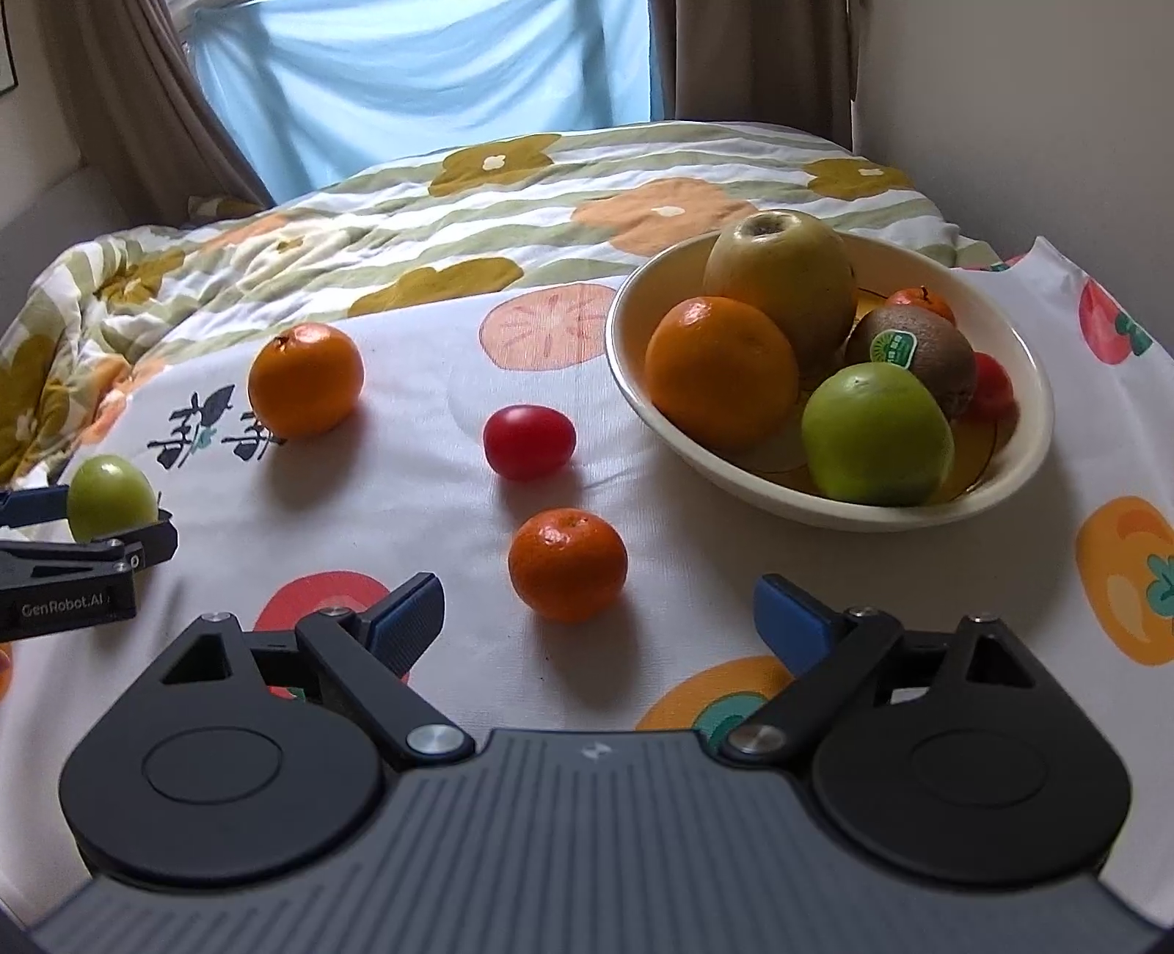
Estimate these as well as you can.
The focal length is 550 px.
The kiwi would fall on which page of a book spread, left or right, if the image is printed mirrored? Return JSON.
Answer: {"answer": "left"}
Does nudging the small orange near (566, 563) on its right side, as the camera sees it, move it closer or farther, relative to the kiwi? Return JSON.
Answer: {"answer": "farther"}
